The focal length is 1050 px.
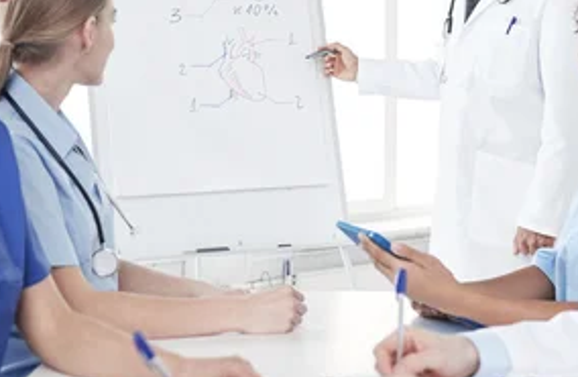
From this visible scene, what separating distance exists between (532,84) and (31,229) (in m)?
1.96

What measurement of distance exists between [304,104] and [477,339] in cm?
149

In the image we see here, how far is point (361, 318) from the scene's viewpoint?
183cm

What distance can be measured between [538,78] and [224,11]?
1.00m

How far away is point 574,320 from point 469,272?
1.85 metres

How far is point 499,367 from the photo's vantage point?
137 cm

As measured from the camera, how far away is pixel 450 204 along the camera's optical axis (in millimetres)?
3312

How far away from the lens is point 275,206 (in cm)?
274

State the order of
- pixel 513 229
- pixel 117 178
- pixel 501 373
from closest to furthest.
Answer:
1. pixel 501 373
2. pixel 117 178
3. pixel 513 229

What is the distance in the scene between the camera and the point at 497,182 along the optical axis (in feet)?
10.5

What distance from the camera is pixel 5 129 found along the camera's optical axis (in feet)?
5.02

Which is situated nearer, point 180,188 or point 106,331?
point 106,331

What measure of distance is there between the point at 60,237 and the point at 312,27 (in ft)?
4.37

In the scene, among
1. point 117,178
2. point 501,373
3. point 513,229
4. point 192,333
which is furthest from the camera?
point 513,229

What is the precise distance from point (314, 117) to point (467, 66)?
653mm

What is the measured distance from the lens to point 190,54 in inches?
104

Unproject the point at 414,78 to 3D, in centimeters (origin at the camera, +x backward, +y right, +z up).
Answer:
(-340, 40, 36)

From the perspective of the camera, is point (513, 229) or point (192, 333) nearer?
point (192, 333)

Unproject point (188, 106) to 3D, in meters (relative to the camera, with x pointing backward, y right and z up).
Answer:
(-2.63, -0.25, 0.20)

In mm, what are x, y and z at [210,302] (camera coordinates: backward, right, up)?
(-1706, -127, -183)

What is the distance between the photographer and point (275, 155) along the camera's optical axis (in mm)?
2745

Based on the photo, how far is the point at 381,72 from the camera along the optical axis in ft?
10.7

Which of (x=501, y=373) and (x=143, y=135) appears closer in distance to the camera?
(x=501, y=373)
